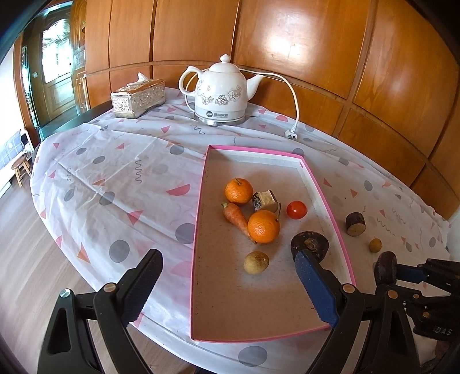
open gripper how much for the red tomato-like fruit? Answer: About 1.1 in.
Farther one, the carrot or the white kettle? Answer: The white kettle.
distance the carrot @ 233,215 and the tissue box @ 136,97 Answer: About 19.1 in.
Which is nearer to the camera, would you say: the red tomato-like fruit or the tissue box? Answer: The red tomato-like fruit.
